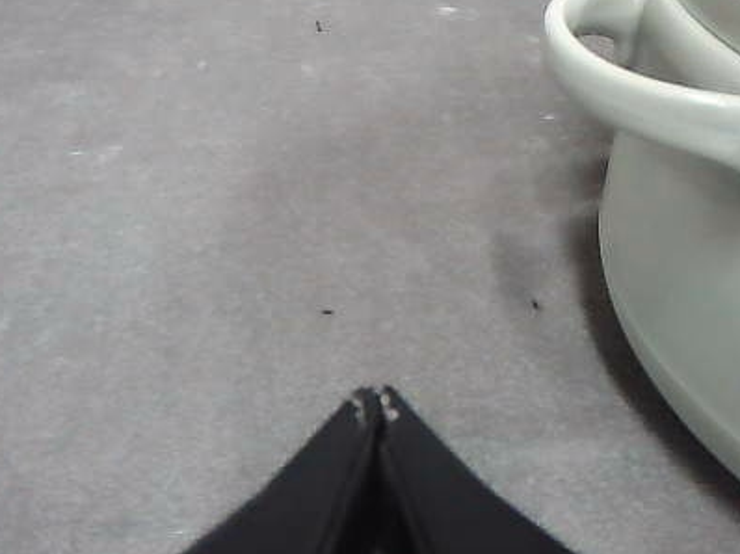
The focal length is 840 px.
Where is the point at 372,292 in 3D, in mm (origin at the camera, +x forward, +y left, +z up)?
(307, -1, -6)

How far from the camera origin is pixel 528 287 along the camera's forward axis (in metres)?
0.306

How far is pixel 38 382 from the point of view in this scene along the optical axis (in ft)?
0.922

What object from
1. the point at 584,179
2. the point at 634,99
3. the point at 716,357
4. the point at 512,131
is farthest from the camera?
the point at 512,131

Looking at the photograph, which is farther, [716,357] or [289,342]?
[289,342]

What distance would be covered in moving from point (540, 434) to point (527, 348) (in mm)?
36

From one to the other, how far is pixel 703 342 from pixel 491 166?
0.573 feet

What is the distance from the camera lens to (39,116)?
421 millimetres

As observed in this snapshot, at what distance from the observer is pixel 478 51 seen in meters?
0.455

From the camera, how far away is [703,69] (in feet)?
0.588

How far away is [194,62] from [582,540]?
1.105 feet

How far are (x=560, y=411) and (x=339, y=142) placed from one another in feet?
0.592

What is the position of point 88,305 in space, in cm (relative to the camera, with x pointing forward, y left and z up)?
(30.9, 10.2, -1.0)

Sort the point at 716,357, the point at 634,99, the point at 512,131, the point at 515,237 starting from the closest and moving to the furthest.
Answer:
the point at 634,99 < the point at 716,357 < the point at 515,237 < the point at 512,131

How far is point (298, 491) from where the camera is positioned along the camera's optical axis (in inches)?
3.77

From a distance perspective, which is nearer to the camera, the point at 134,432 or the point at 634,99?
the point at 634,99

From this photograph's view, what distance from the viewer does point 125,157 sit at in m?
0.387

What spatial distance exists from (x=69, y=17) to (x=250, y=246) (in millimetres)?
272

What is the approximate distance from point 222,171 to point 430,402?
16.2 centimetres

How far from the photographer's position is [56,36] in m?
0.496

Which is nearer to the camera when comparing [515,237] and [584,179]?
[515,237]

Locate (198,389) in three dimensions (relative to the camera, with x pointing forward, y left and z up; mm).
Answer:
(275, 56, -36)

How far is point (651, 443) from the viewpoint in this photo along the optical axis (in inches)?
9.84
